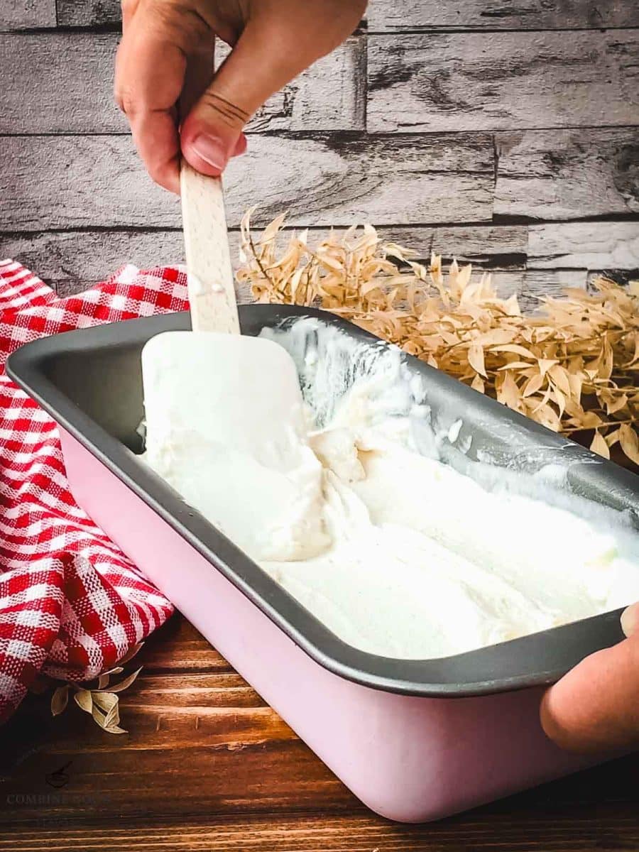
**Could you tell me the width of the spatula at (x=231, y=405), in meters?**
roughly 0.061 meters

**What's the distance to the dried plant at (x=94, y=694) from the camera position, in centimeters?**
roughly 52.4 centimeters

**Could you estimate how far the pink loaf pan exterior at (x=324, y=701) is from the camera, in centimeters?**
roughly 47.2 centimeters

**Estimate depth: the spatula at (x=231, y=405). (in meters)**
roughly 0.592 meters

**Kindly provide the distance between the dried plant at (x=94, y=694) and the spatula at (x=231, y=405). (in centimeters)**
roughly 12.9 centimeters

